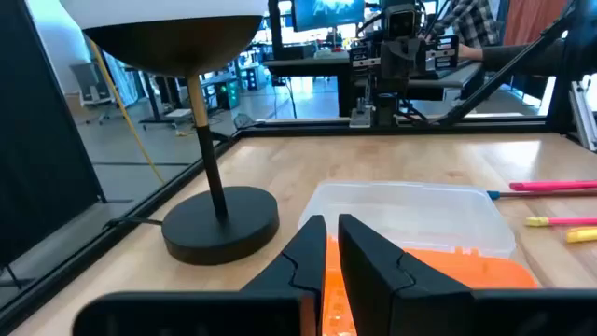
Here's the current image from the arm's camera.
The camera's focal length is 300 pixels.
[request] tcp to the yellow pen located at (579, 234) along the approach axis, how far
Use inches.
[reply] 7in more.
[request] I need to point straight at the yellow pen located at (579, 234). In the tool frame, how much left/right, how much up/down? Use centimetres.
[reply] Go 30cm right and 12cm down.
